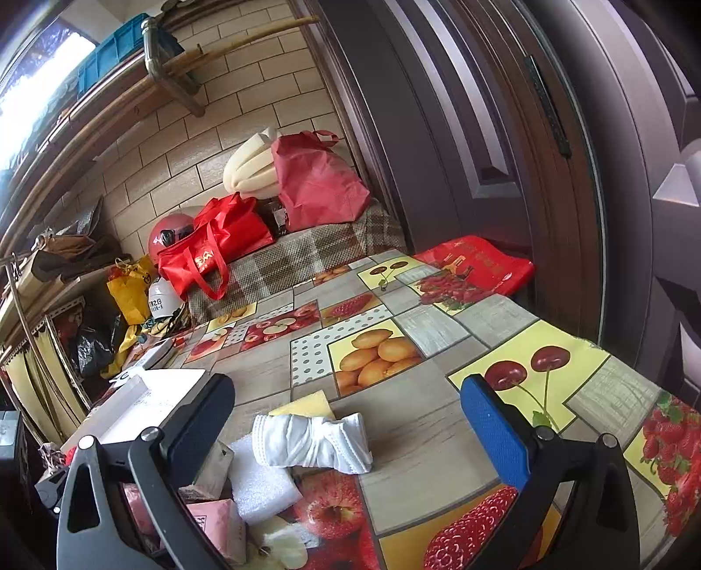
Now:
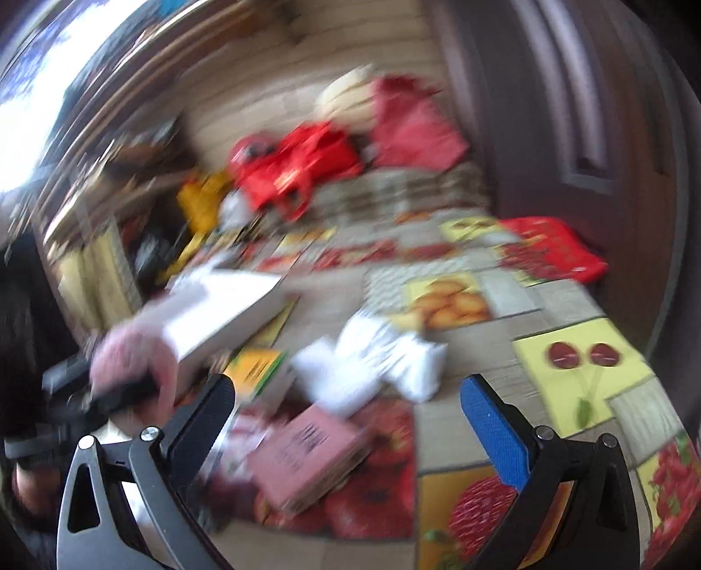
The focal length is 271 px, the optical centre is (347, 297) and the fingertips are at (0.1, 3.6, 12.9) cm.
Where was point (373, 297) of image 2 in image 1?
[301, 367]
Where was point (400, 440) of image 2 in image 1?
[350, 509]
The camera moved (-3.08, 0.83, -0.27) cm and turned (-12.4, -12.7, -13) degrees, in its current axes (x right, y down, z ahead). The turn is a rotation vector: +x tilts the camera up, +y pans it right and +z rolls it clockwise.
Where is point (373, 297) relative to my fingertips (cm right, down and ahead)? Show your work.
Same point in image 1: (301, 367)
Lens distortion: too large to triangulate
Depth ≈ 36.9 cm
Right of the camera = (x - centre x) · depth / focal length = (373 - 347) · 36.9 / 271 = 3.5 cm
Down from the camera = (y - centre y) · depth / focal length = (297 - 297) · 36.9 / 271 = 0.0 cm
Offset = (right, down, depth) - fingertips = (3.5, 0.0, 36.9) - (0.1, 3.6, 12.9) = (3.4, -3.6, 24.0) cm
Between the fingers? no
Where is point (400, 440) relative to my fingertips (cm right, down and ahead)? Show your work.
Same point in image 1: (350, 509)
Lens distortion: too large to triangulate
Depth ≈ 17.3 cm
Right of the camera ≈ 3.8 cm
Down from the camera ≈ 10.3 cm
Offset = (right, down, depth) - fingertips = (3.8, 10.3, 17.3) - (0.1, 3.6, 12.9) = (3.7, 6.7, 4.4) cm
Between the fingers? no
